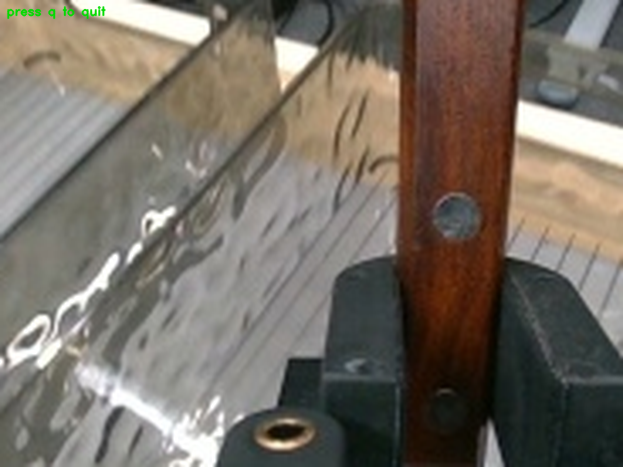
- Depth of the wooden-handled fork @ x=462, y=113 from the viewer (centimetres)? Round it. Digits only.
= 8
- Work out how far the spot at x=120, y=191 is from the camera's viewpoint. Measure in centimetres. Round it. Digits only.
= 24
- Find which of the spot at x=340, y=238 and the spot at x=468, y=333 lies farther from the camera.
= spot at x=340, y=238
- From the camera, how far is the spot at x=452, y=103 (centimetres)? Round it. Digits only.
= 8
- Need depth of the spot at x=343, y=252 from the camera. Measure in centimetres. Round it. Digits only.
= 28
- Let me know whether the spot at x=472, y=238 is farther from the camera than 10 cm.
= nope
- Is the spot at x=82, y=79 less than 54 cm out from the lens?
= yep
